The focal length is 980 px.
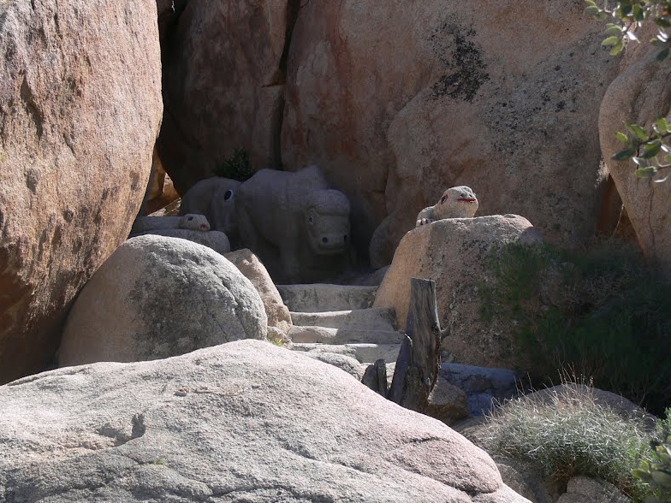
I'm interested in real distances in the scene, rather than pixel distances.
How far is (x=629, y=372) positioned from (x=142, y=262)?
3.39 metres

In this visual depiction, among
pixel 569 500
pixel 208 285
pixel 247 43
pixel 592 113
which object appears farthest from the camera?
pixel 247 43

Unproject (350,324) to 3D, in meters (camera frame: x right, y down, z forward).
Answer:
(0.14, 0.68, 9.20)

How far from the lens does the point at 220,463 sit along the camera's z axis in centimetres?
320

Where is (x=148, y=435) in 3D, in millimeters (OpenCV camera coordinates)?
(-628, 619, 3324)

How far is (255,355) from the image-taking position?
12.6 feet

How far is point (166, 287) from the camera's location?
654 cm

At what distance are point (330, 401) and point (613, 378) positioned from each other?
3641 millimetres

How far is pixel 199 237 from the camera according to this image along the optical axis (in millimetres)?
10126

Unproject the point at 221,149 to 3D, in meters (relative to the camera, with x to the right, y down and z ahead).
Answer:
(-1.71, -1.53, 14.74)

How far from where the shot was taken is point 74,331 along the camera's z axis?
6.69 meters

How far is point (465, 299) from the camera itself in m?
8.15

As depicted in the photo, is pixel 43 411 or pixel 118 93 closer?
pixel 43 411

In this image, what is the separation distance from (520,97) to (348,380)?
8206 millimetres

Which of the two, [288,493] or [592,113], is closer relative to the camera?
[288,493]

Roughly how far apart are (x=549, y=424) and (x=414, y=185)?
7015 mm

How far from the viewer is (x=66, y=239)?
6.53 meters

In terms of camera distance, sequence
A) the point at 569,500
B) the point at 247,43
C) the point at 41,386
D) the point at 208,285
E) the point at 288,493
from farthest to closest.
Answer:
1. the point at 247,43
2. the point at 208,285
3. the point at 569,500
4. the point at 41,386
5. the point at 288,493

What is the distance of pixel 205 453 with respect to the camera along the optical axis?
3.24 meters

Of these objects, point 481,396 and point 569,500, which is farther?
point 481,396

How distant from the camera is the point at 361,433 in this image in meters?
3.44

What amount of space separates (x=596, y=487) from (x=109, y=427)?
8.80 ft

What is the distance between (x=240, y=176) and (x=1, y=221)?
835 cm
